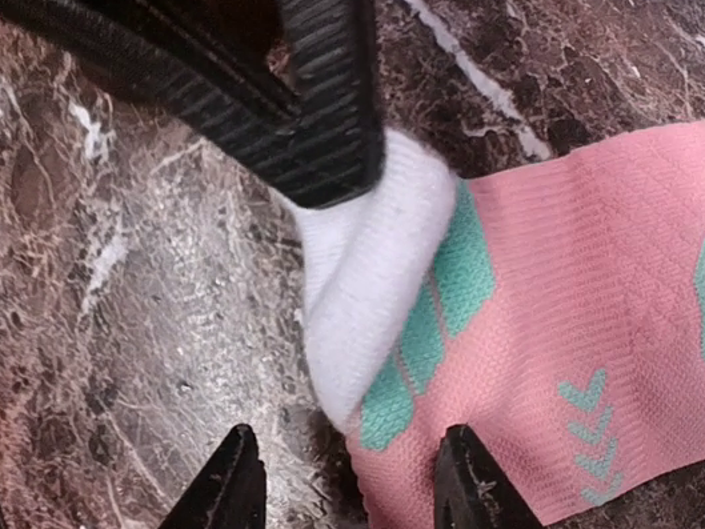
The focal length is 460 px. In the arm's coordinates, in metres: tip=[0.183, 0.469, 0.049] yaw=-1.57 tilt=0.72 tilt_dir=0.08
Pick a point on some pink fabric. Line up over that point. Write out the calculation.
Pink fabric: pixel (595, 232)
Where the gripper would land: (355, 444)
Error right in the image ≈ 0.058 m
Error up in the image ≈ 0.046 m
Image right, in the arm's axes = (cos(yaw), sin(yaw)) = (cos(-1.57), sin(-1.57)) = (0.001, -1.000)
Image up, in the arm's axes = (-sin(yaw), cos(yaw)) = (1.000, 0.001)
Move = error right × image right + error up × image up = 0.058 × (0.001, -1.000) + 0.046 × (1.000, 0.001) = (0.046, -0.058) m
New position = tip + move = (0.183, 0.469) + (0.046, -0.058) = (0.229, 0.411) m
Length of the move = √(0.046² + (-0.058)²) = 0.074 m
Lined up before the move (within 0.02 m)? 0.074 ≥ 0.02, so no
